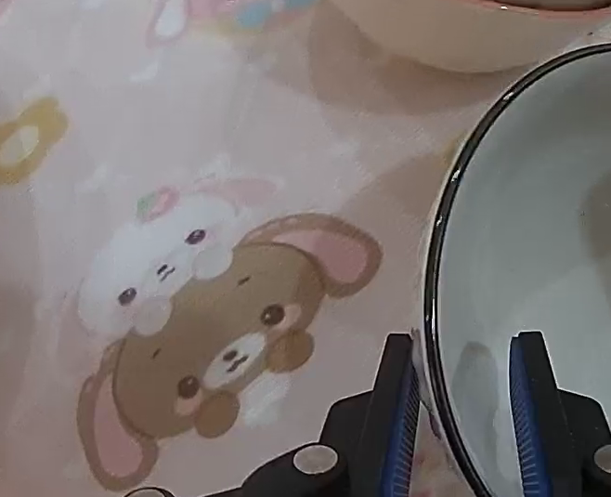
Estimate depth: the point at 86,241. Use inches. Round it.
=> 6 in from the camera.
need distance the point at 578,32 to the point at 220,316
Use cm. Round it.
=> My estimate is 12 cm.
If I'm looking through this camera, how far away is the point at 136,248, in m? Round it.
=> The camera is 0.16 m from the point at 136,248.
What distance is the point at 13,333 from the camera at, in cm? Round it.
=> I'd say 15 cm.
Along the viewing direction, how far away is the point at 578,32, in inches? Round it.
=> Its depth is about 5 in.
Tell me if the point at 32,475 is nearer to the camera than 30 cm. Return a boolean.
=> True
